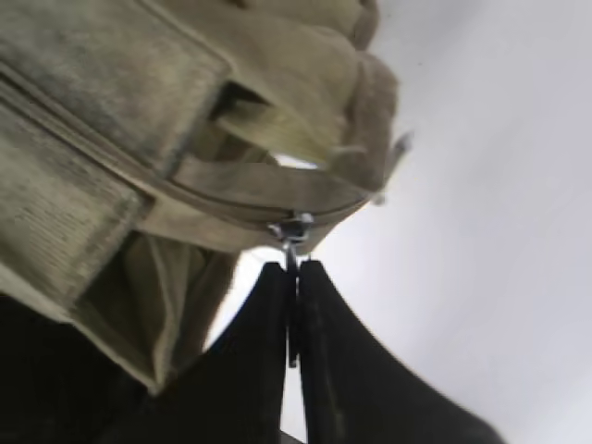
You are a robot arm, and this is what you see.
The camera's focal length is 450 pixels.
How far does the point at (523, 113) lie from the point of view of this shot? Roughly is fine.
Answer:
26 centimetres from the camera.
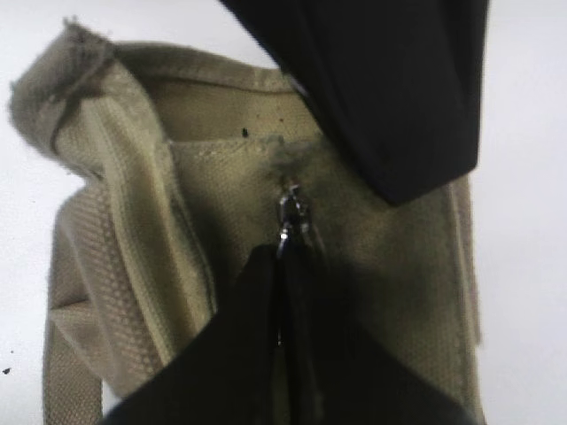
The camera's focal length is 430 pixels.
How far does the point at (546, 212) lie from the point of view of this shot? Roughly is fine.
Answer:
28 centimetres from the camera.
